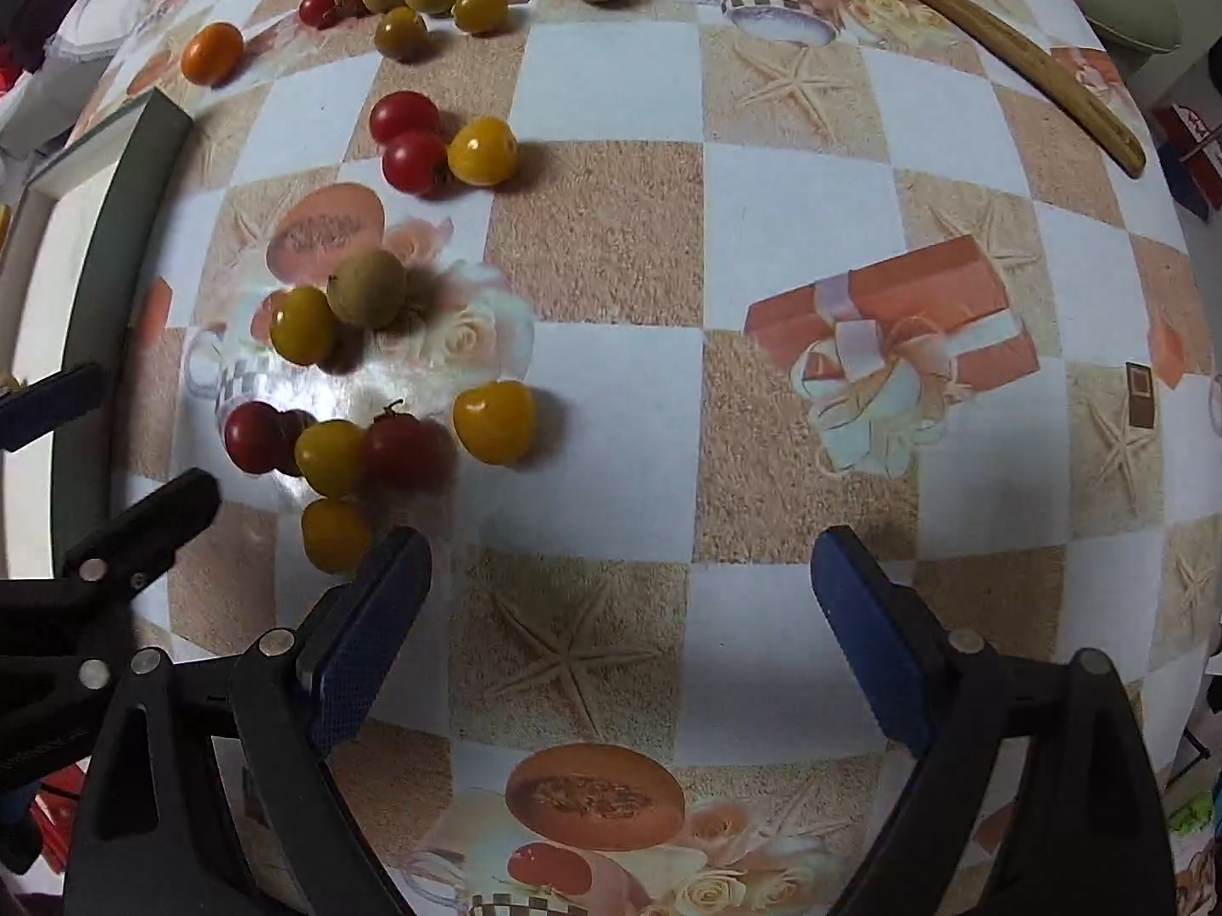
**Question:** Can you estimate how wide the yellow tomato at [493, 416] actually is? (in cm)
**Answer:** Somewhere near 2.1cm.

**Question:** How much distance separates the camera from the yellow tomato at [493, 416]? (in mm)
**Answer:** The yellow tomato at [493, 416] sits about 126mm away.

